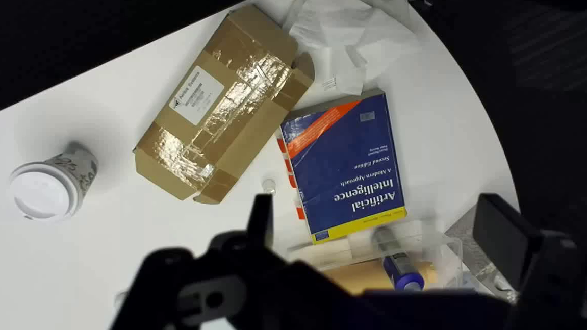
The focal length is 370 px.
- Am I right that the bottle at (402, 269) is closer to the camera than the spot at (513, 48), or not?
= Yes
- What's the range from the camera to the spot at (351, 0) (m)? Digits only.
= 0.561
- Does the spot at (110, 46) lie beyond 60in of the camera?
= No
